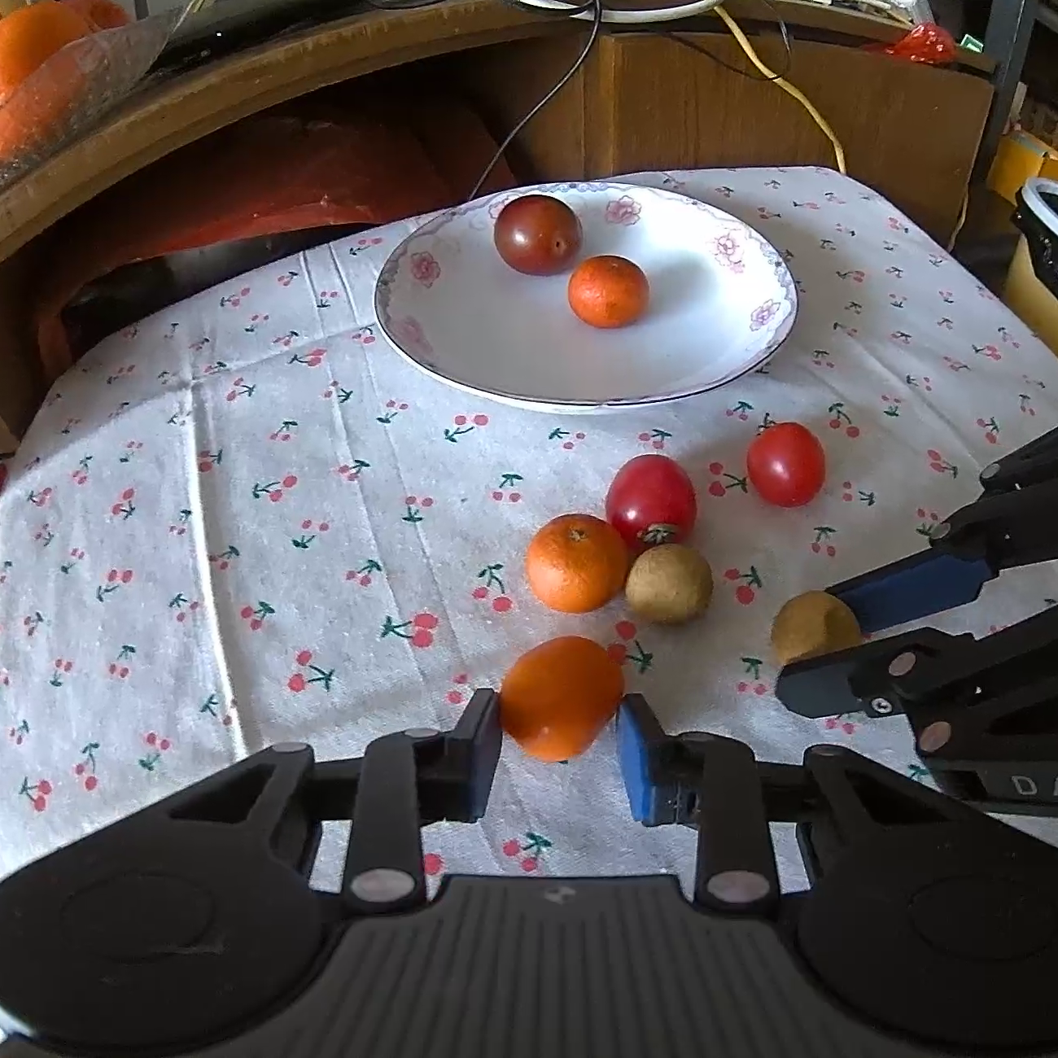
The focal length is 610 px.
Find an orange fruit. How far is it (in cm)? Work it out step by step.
Pixel: (561, 694)
Edge pixels: (515, 741), (607, 649)
Span in the image = √((607 − 515)² + (741 − 649)²) = 130 px
Real span ≈ 3.3 cm
Depth = focal length × real span ÷ span in the image = 610 × 3.3 ÷ 130 = 15.5 cm
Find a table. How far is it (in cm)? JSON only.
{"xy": [230, 504], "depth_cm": 21.3}
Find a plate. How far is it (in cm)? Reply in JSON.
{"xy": [752, 359], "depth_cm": 20.8}
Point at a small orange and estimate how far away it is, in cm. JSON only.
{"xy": [609, 290], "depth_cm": 23.4}
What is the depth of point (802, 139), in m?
0.339
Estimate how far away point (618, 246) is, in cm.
28.5
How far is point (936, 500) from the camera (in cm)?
20.8
